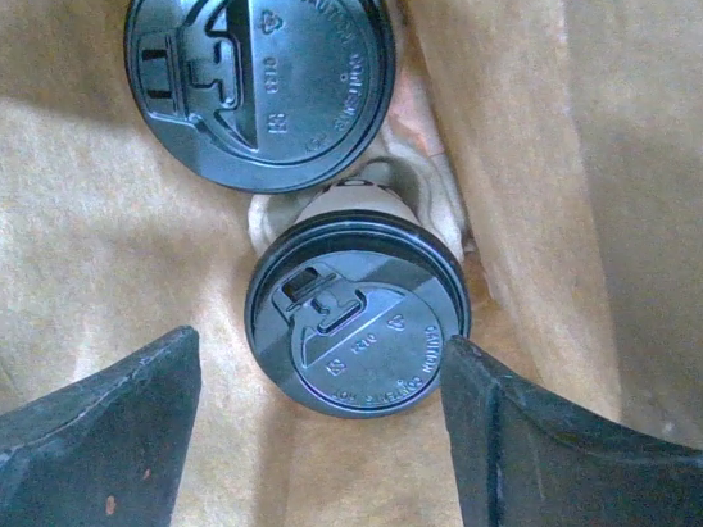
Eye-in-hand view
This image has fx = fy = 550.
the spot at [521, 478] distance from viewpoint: 80 millimetres
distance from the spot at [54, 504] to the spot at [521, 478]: 66 millimetres
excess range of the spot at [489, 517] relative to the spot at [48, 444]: 22 millimetres
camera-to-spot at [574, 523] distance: 64 millimetres
